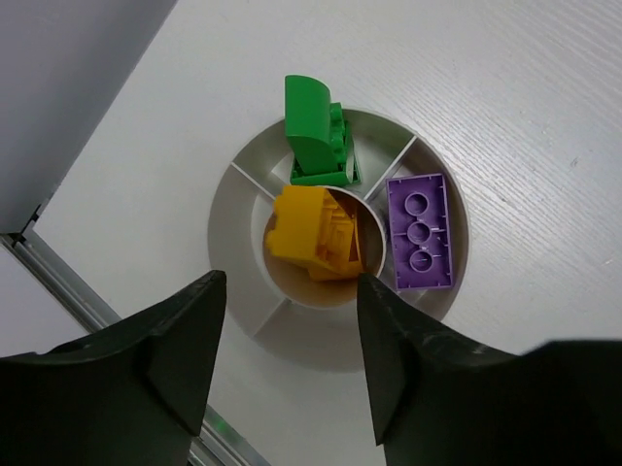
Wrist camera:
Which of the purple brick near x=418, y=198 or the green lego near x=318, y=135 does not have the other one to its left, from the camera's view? The green lego
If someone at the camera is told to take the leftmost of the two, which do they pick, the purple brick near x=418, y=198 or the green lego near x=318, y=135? The green lego
